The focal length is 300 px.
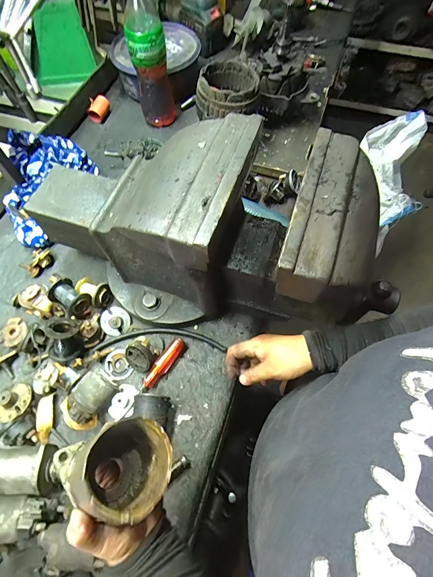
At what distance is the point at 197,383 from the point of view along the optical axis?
19.36 inches

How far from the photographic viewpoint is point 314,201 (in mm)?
307

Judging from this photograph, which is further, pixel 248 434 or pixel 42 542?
pixel 248 434

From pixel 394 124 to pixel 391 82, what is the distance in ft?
3.386

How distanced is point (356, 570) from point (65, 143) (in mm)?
792

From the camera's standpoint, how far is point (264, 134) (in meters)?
0.709

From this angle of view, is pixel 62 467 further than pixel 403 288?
No

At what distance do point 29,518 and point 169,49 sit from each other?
3.261 ft

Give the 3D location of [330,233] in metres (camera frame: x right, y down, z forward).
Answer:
(0.111, -0.053, 0.291)

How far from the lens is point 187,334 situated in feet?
1.708

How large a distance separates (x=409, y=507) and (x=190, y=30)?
1.078m

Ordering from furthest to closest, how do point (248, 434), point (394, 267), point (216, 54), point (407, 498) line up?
point (394, 267) → point (248, 434) → point (216, 54) → point (407, 498)

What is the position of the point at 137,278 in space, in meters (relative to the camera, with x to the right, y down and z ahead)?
(-0.135, -0.017, 0.510)

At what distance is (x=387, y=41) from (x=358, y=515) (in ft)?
6.605

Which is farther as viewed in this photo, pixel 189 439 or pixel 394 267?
pixel 394 267

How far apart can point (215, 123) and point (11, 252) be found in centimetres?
50.2

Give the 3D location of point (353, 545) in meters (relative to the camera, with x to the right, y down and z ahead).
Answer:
(0.077, 0.144, 0.168)

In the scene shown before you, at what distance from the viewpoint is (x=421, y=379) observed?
20.6cm

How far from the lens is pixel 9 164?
0.588 metres

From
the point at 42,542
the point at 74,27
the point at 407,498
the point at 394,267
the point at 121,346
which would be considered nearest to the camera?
the point at 407,498

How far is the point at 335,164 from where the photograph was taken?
12.98 inches

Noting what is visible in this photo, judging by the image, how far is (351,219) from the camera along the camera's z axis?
1.016 ft

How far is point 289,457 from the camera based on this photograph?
263 millimetres
